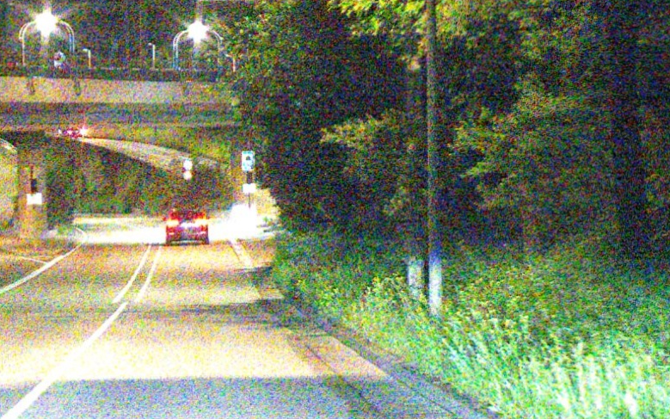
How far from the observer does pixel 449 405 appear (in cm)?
2686

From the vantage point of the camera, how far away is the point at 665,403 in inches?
741

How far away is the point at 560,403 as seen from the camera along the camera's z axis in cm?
2048

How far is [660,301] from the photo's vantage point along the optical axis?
1145 inches

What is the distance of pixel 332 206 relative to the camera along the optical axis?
2567 inches

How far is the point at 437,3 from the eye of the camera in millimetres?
42505
